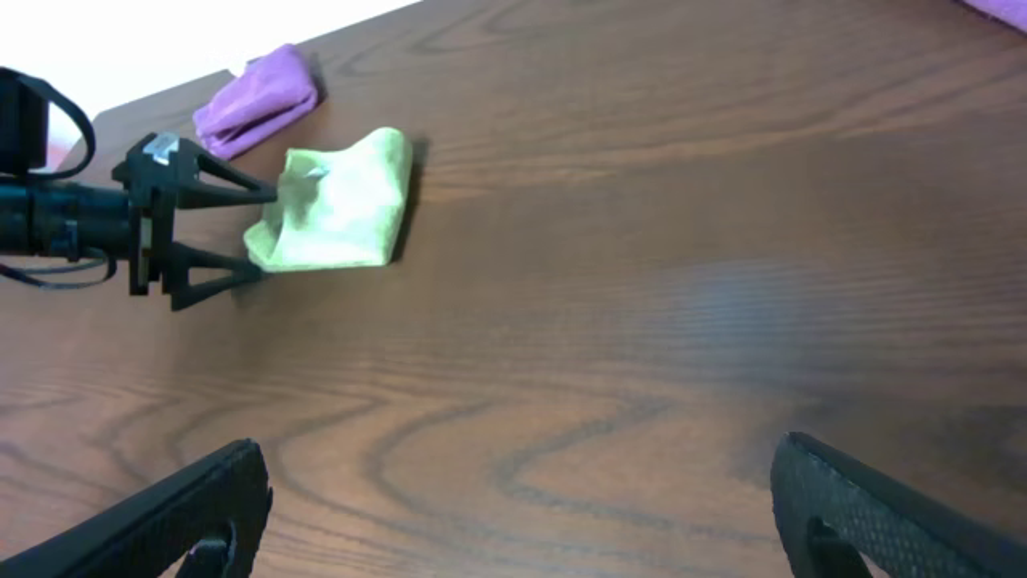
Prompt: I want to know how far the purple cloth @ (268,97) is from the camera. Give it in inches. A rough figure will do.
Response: Its depth is about 24 inches.

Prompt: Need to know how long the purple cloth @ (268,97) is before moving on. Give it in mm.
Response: Around 148 millimeters, longest side.

